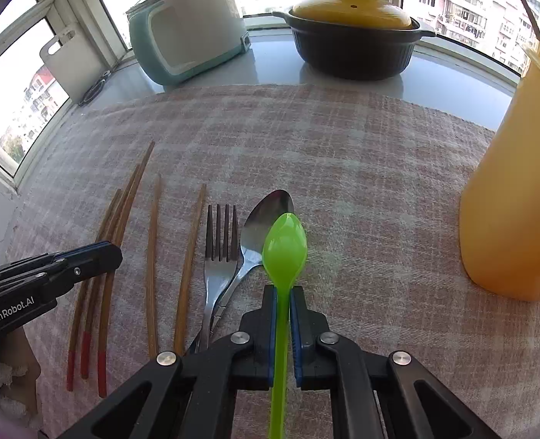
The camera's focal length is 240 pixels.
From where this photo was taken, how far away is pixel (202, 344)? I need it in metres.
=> 0.132 m.
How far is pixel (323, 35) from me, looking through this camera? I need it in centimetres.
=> 18.1 cm.
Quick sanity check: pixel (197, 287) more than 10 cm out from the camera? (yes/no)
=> Yes.
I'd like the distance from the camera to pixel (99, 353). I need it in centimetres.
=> 13.9 cm.
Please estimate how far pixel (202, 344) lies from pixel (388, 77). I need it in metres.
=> 0.319 m.
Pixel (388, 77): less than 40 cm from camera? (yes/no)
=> Yes.
